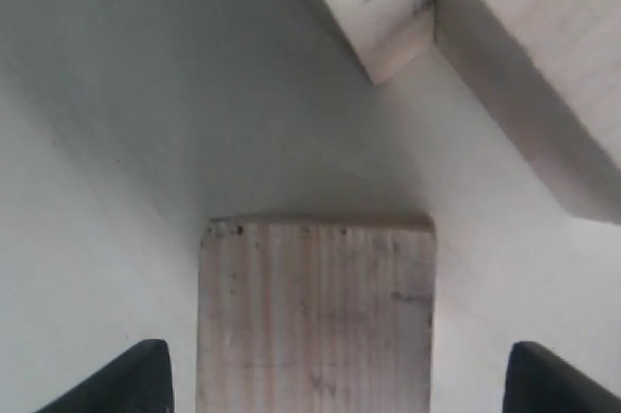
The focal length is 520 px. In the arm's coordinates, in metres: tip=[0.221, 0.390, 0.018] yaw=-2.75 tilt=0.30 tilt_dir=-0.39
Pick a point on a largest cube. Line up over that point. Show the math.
Largest cube: at (572, 94)
Spot straight below the gripper: (335, 371)
Error right in the image ≈ 0.042 m
Error up in the image ≈ 0.059 m
Image right, in the arm's axes = (cos(yaw), sin(yaw)) = (cos(-2.75), sin(-2.75)) = (-0.924, -0.382)
Image up, in the arm's axes = (-sin(yaw), cos(yaw)) = (0.382, -0.924)
Move = error right × image right + error up × image up = 0.042 × (-0.924, -0.382) + 0.059 × (0.382, -0.924) = (-0.016, -0.071) m
New position = tip + move = (0.221, 0.390) + (-0.016, -0.071) = (0.205, 0.319) m
Distance to move = √((-0.016)² + (-0.071)²) = 0.073 m
Already lined up (within 0.02 m)? 0.073 ≥ 0.02, so no
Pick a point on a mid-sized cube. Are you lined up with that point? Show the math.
Mid-sized cube: at (316, 344)
Spot straight below the gripper: (335, 371)
Error right in the image ≈ -0.001 m
Error up in the image ≈ 0.011 m
Image right, in the arm's axes = (cos(yaw), sin(yaw)) = (cos(-2.75), sin(-2.75)) = (-0.924, -0.382)
Image up, in the arm's axes = (-sin(yaw), cos(yaw)) = (0.382, -0.924)
Move = error right × image right + error up × image up = -0.001 × (-0.924, -0.382) + 0.011 × (0.382, -0.924) = (0.005, -0.010) m
New position = tip + move = (0.221, 0.390) + (0.005, -0.010) = (0.226, 0.380) m
Distance to move = √(0.005² + (-0.010)²) = 0.011 m
Lined up (within 0.02 m)? 0.011 < 0.02, so yes
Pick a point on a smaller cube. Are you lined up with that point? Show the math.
Smaller cube: at (383, 32)
Spot straight below the gripper: (335, 371)
Error right in the image ≈ 0.009 m
Error up in the image ≈ 0.074 m
Image right, in the arm's axes = (cos(yaw), sin(yaw)) = (cos(-2.75), sin(-2.75)) = (-0.924, -0.382)
Image up, in the arm's axes = (-sin(yaw), cos(yaw)) = (0.382, -0.924)
Move = error right × image right + error up × image up = 0.009 × (-0.924, -0.382) + 0.074 × (0.382, -0.924) = (0.020, -0.072) m
New position = tip + move = (0.221, 0.390) + (0.020, -0.072) = (0.241, 0.318) m
Distance to move = √(0.020² + (-0.072)²) = 0.075 m
Lined up (within 0.02 m)? 0.075 ≥ 0.02, so no
